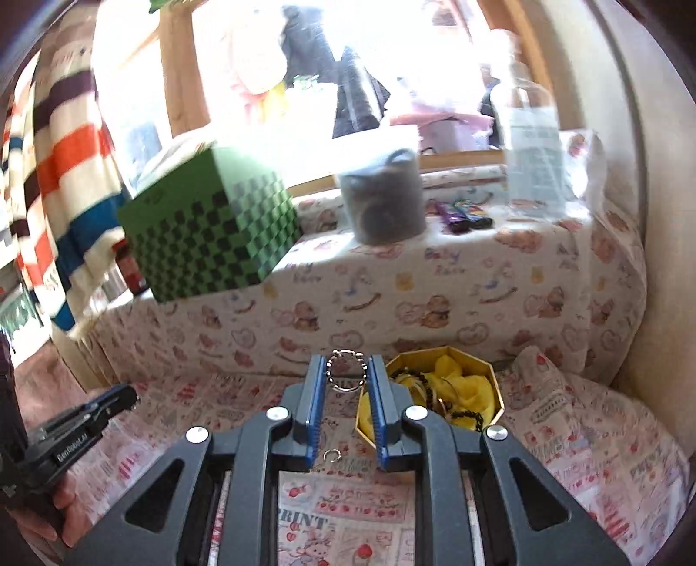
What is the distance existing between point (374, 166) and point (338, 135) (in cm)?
56.0

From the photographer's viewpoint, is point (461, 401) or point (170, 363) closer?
point (461, 401)

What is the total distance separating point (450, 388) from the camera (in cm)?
21.2

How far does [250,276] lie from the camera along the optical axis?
0.235 meters

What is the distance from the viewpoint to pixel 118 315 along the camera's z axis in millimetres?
366

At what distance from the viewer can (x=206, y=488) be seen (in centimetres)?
4.8

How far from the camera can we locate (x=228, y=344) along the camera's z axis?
0.329 meters

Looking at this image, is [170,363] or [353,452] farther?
[170,363]

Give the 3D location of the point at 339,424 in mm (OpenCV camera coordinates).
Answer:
(-6, 130, 245)

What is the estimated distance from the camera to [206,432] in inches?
2.44

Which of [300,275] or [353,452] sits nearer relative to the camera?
[353,452]

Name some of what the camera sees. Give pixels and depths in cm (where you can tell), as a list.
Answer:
- printed cloth [344,501]: 16.8 cm
- octagonal box [496,394]: 17.7 cm
- thin beaded ring [346,371]
- loose ring [332,455]

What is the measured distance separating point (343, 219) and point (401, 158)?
13.5 centimetres

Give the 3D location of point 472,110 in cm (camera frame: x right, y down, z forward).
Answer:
(19.3, -28.0, 30.1)

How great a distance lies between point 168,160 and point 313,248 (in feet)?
0.650

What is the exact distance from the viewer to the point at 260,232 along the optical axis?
0.243 m

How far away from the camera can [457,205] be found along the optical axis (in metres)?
0.265

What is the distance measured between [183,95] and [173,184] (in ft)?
1.011
